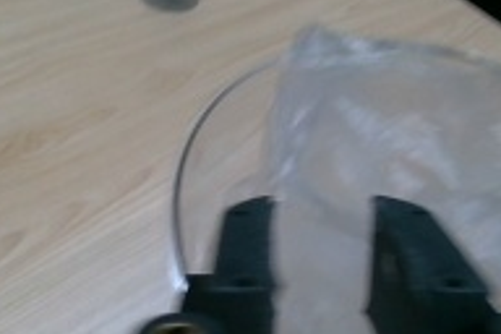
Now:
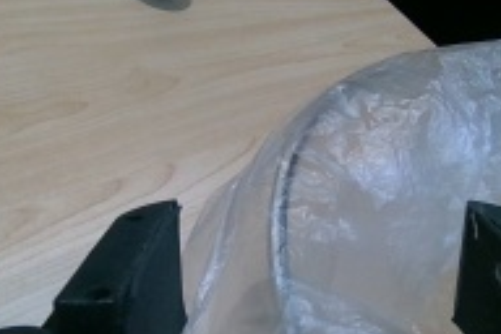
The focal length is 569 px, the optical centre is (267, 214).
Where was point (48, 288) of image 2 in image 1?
[97, 263]
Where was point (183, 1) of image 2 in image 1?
[193, 0]
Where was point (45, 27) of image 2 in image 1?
[75, 50]
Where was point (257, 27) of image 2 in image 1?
[262, 10]
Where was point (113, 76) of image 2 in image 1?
[135, 81]
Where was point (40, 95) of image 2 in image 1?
[77, 109]
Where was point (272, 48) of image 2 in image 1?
[278, 26]
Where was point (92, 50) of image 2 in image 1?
[116, 62]
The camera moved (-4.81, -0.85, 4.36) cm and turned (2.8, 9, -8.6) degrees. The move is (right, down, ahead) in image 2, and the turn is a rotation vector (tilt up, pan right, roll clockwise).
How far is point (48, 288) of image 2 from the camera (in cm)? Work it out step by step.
In image 1: (97, 263)
Lens distortion: small
With the camera's turn undone = (97, 263) rotated by (-2.8, -9, 8.6) degrees = (-15, 260)
Parallax in x = -15 − 48 = -63 px
Pixels from centre = -15 − 267 = -282 px
Depth = (focal length × move right − pixels from centre × move ahead) ÷ parallax = (569 × (-4.81) − (-282) × 4.36) ÷ (-63) = (-2736.89 − (-1229.52)) ÷ (-63) = -1507.37 ÷ (-63) = 23.9 cm
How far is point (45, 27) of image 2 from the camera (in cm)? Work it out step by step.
In image 1: (75, 50)
Lens distortion: small
With the camera's turn undone = (75, 50) rotated by (-2.8, -9, 8.6) degrees = (0, 35)
Parallax in x = 0 − 45 = -45 px
Pixels from centre = 0 − 267 = -267 px
Depth = (focal length × move right − pixels from centre × move ahead) ÷ parallax = (569 × (-4.81) − (-267) × 4.36) ÷ (-45) = (-2736.89 − (-1164.12)) ÷ (-45) = -1572.77 ÷ (-45) = 35.0 cm
